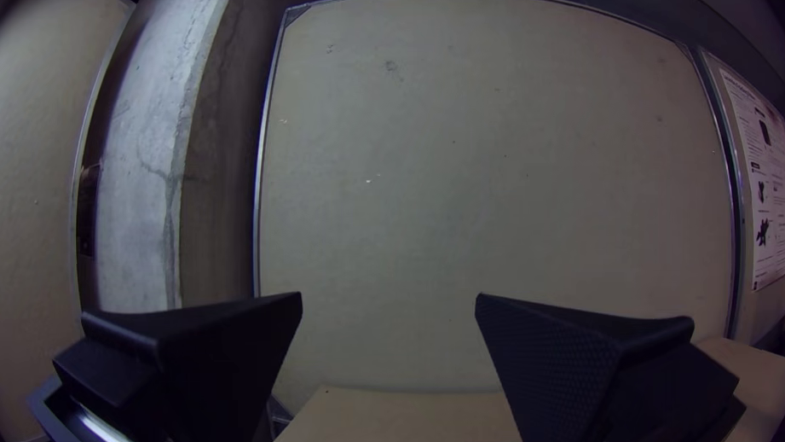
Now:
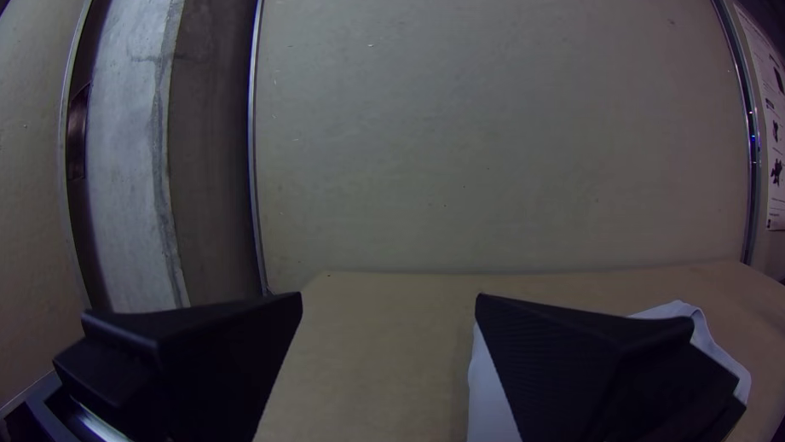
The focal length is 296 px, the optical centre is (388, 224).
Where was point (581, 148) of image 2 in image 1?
[562, 275]
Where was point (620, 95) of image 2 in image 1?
[602, 217]
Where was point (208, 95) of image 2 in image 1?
[216, 217]
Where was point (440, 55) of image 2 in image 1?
[433, 195]
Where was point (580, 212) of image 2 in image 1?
hidden
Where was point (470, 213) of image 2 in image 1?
[456, 342]
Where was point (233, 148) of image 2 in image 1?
[238, 266]
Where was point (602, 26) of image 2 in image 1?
[589, 144]
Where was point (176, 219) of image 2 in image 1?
hidden
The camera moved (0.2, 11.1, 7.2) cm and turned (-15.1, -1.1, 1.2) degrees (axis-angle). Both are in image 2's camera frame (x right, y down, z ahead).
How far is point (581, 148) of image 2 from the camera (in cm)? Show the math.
Match in image 1: (562, 275)
Lens distortion: too large to triangulate
Depth by eye ~ 49.1 cm
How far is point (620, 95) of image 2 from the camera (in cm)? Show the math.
Match in image 1: (602, 217)
Lens distortion: too large to triangulate
Depth by eye ~ 44.7 cm
